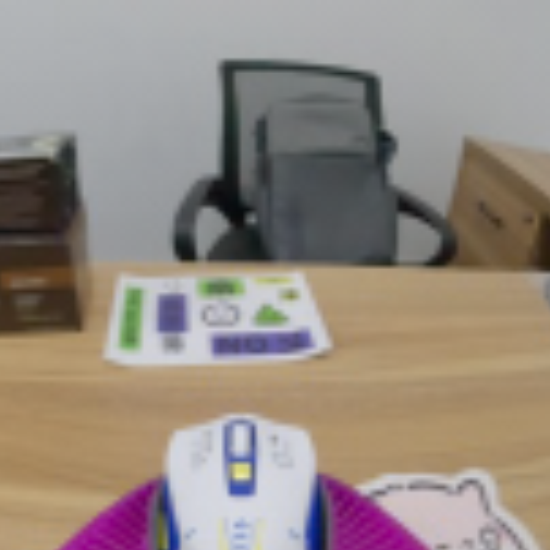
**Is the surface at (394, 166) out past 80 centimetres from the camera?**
Yes

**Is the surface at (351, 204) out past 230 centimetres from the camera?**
No

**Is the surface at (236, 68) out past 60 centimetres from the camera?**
Yes

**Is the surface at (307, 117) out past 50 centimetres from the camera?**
Yes

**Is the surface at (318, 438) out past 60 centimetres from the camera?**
No

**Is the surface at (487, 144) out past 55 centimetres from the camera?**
Yes

